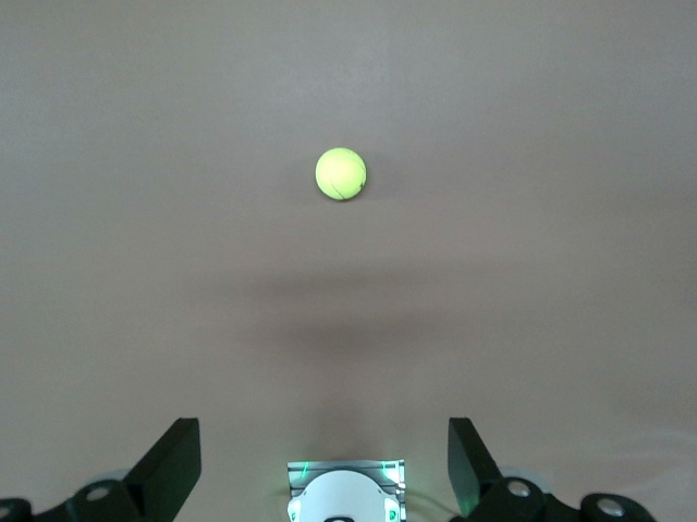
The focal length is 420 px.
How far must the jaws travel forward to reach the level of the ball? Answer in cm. 38.1
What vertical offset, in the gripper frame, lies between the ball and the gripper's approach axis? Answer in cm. 14.3 up
